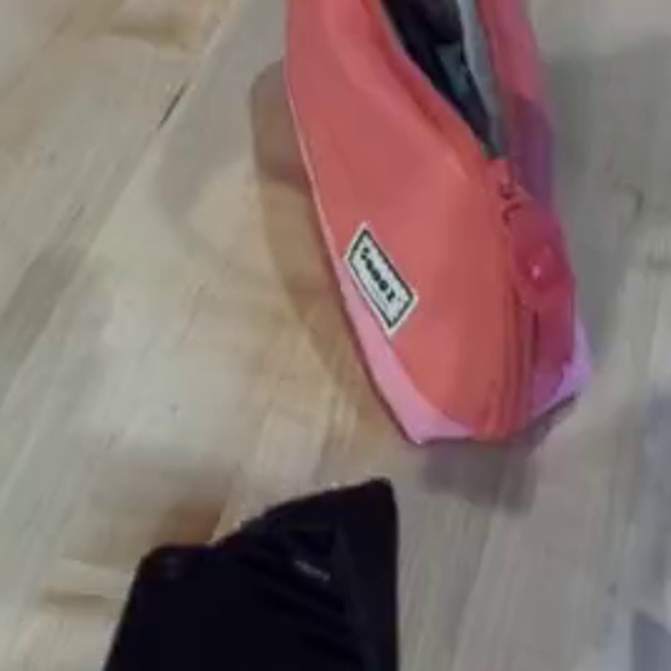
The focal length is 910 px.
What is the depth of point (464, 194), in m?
0.277
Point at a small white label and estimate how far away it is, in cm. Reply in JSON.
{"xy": [386, 291], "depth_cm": 32.0}
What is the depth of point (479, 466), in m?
0.337
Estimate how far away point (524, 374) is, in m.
0.295
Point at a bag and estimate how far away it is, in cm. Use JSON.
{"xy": [409, 53], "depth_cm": 31.4}
